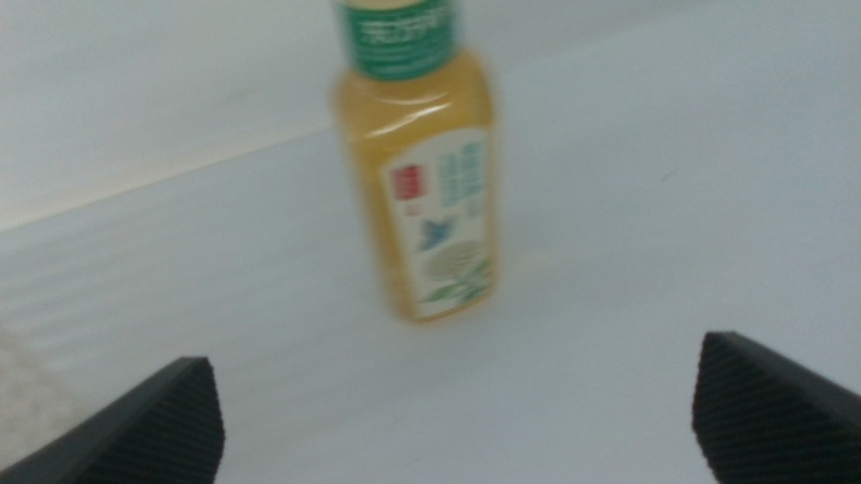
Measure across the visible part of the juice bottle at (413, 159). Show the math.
Real size ≈ 5.6 cm
Endpoints: (351, 161), (493, 157)
Apparent size = sqrt((493 - 351)^2 + (161 - 157)^2) = 142 px
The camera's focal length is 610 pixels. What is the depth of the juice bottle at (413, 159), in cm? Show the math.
Depth = focal length * real size / apparent size = 610 * 5.6 / 142 = 24.1 cm
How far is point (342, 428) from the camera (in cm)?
31.0
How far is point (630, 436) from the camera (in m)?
0.286
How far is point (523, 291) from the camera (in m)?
0.344
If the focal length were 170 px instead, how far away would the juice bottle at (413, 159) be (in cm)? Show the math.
Depth = focal length * real size / apparent size = 170 * 5.6 / 142 = 6.7 cm
